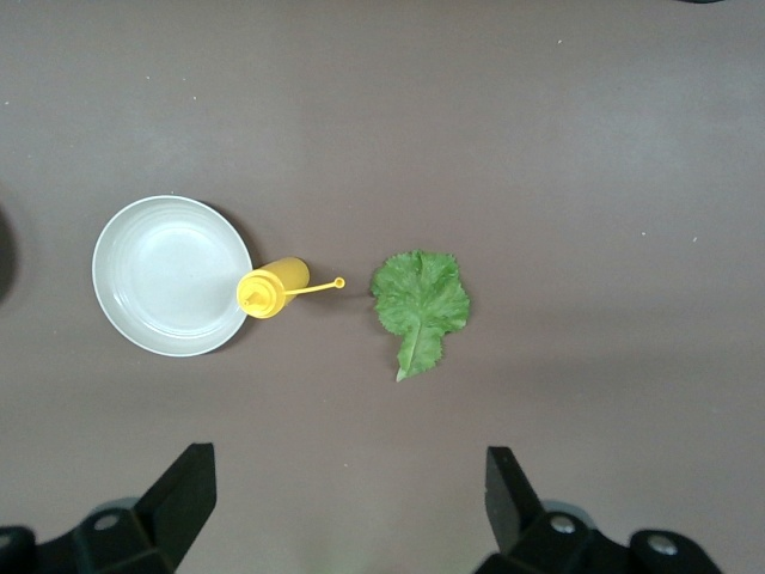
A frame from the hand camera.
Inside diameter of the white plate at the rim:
18.0 cm
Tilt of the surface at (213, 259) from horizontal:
4°
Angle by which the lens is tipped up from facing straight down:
10°
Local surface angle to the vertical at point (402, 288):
83°
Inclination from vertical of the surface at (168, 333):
67°
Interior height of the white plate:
2.0 cm
